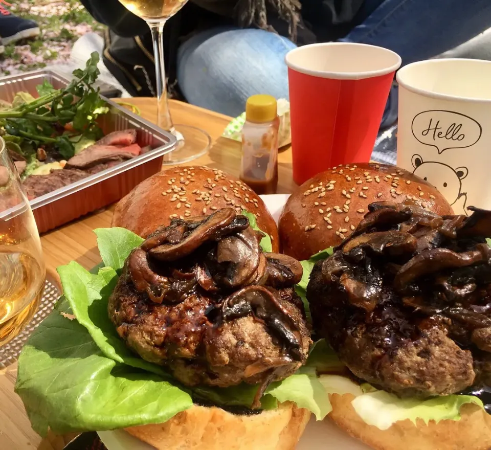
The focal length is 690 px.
How wide does the hand have to open to take the small plastic sauce bottle near (261, 144)? In inches, please. Number only.
Answer: 1.0
Say the depth of the sliced beef near (98, 156). In inches, please. Number only.
Answer: 19.9
Across, is the hamburger patty near (211, 304) bigger than 5 inches?
Answer: no
How long is the small plastic sauce bottle near (261, 144), as best you can tell? In inches, please. Number only.
Answer: 2.8
